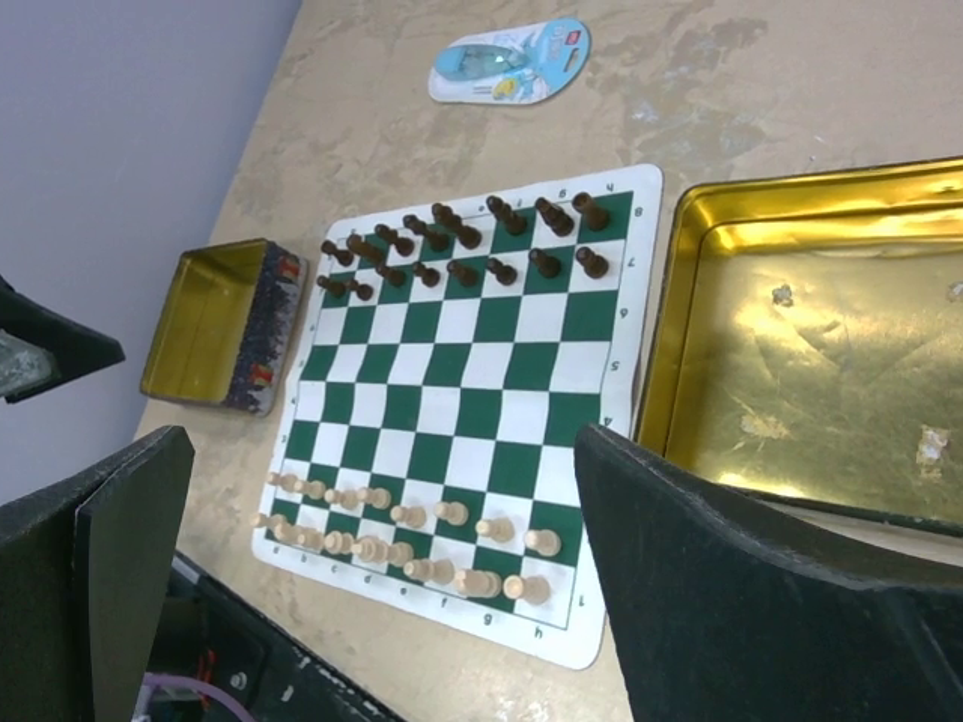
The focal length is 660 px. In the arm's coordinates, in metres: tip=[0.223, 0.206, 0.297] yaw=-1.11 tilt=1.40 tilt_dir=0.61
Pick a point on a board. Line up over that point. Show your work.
Board: pixel (461, 406)
Spot straight below the gripper: (737, 573)
Gap right in the picture ≈ -0.165 m
Gap up in the picture ≈ 0.138 m
Picture right, in the arm's axes = (cos(yaw), sin(yaw)) = (cos(-1.11), sin(-1.11)) = (0.445, -0.896)
Picture up, in the arm's axes = (-sin(yaw), cos(yaw)) = (0.896, 0.445)
Move = gap right * picture right + gap up * picture up = -0.165 * (0.445, -0.896) + 0.138 * (0.896, 0.445) = (0.050, 0.209) m
New position = tip + move = (0.223, 0.206) + (0.050, 0.209) = (0.273, 0.415) m
Distance to move = sqrt(0.050^2 + 0.209^2) = 0.215 m
Lined up before the move (within 0.02 m)? 0.215 >= 0.02, so no
